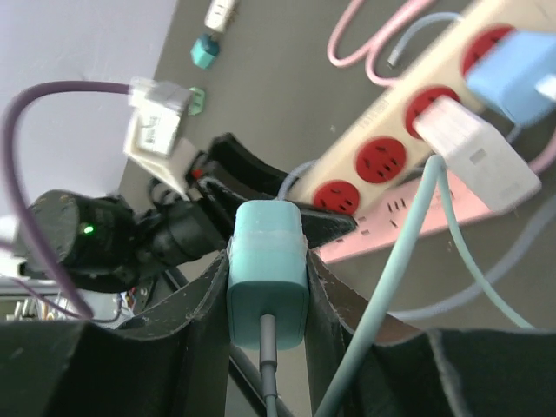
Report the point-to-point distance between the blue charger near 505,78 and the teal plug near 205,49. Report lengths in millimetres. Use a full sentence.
The distance from the blue charger near 505,78 to the teal plug near 205,49 is 523 mm.
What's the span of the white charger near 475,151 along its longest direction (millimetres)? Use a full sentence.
In real life, the white charger near 475,151 is about 78 mm long.
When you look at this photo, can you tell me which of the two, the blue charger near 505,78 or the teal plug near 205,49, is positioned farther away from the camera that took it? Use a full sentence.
Given the blue charger near 505,78 and the teal plug near 205,49, the farther one from the lens is the teal plug.
